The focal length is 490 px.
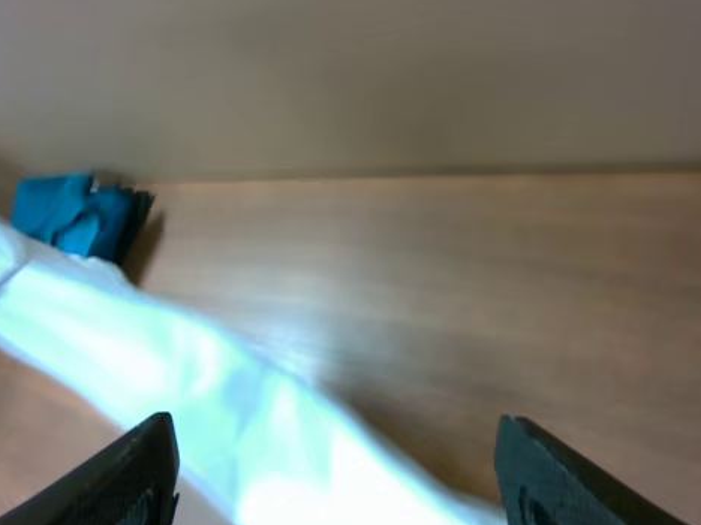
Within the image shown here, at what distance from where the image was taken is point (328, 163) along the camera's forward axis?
604 mm

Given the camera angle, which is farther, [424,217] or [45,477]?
[45,477]

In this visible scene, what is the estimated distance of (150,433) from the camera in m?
0.082

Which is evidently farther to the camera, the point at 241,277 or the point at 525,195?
the point at 241,277

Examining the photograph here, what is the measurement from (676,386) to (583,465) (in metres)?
0.371

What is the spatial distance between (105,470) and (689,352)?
426 mm

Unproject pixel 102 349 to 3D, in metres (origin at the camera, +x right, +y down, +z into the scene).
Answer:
(-0.140, 0.049, 0.272)

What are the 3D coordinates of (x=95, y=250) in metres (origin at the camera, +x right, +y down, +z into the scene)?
(-0.370, -0.017, 0.697)

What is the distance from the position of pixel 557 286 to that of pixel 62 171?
888 mm

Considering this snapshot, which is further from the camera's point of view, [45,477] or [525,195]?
[45,477]

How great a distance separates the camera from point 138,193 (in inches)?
31.44

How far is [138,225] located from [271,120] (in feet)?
1.162

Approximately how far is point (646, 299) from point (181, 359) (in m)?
0.365

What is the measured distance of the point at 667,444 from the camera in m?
0.355

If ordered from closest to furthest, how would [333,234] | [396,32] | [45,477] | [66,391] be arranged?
1. [396,32]
2. [333,234]
3. [45,477]
4. [66,391]

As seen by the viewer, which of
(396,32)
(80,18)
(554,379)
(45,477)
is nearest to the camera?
(396,32)

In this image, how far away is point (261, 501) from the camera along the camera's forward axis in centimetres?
26.0

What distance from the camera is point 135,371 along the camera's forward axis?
269mm

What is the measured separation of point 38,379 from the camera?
74.6 centimetres

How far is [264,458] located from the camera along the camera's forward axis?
0.260 metres

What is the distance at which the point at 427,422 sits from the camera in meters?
0.442

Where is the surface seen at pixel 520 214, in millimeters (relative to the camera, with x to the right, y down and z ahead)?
(171, -48, 488)

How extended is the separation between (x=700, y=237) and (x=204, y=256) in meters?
0.574
